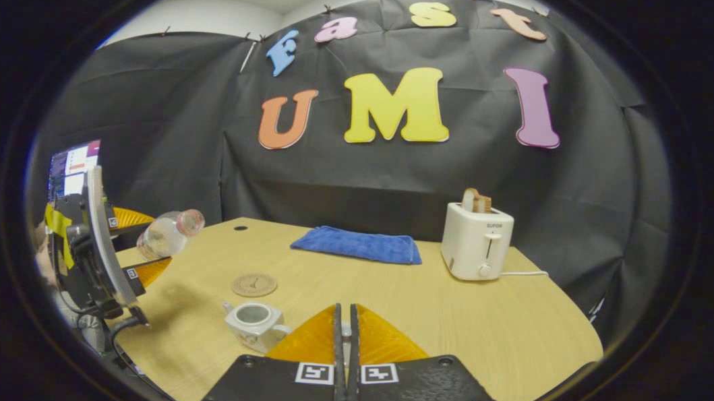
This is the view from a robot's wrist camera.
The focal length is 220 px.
Figure out whether the coaster at pixel (254, 284) or the lidless teapot at pixel (254, 324) is nearer the camera. -> The lidless teapot
Straight-line distance, the coaster at pixel (254, 284) to the lidless teapot at pixel (254, 324) (centimetres)? -> 20.4 cm
need distance the table at pixel (454, 321) to the surface at (410, 138)
In centimetres, please. -> 56.9 cm
Say how far the surface at (375, 348) is from the surface at (277, 227). In centimetres, please. -> 79.5 cm
